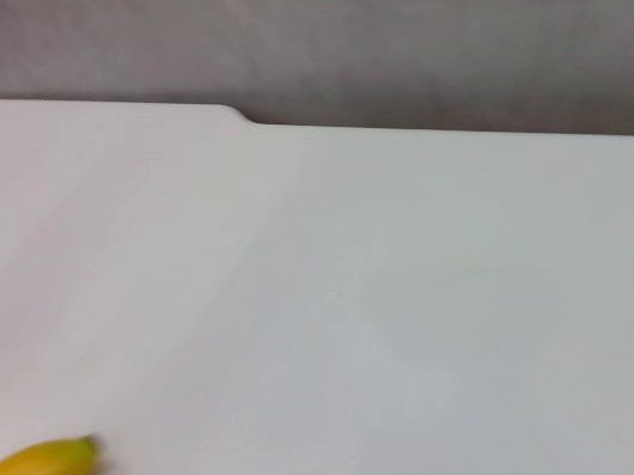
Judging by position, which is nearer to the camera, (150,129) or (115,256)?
(115,256)

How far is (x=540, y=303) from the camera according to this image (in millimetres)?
377

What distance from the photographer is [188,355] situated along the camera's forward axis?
1.416ft

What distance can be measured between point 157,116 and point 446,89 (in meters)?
0.268

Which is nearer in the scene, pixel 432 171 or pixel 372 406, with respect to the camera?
pixel 372 406

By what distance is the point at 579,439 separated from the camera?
319mm

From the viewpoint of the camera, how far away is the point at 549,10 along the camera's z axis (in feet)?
1.478

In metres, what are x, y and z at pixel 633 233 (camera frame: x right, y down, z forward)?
(0.171, -0.002, 0.389)

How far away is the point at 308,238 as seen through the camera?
0.471 metres

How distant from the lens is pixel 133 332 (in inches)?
18.17

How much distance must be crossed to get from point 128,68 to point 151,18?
0.266 ft

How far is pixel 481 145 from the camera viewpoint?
482 mm

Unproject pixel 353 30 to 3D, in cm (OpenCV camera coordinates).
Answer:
(2.6, -14.9, 52.2)

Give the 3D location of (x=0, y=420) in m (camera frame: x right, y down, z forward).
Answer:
(-0.188, 0.109, 0.443)

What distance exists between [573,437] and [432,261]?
13.4cm

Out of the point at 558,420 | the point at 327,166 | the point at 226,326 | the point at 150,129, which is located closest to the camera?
the point at 558,420

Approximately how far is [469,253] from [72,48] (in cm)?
44.1

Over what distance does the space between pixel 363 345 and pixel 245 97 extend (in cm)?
31.0

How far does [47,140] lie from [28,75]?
9.1cm

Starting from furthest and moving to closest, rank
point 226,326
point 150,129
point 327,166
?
1. point 150,129
2. point 327,166
3. point 226,326

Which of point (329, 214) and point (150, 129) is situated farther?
point (150, 129)

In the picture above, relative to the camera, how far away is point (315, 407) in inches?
14.80

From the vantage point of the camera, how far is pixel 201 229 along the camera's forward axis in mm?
515
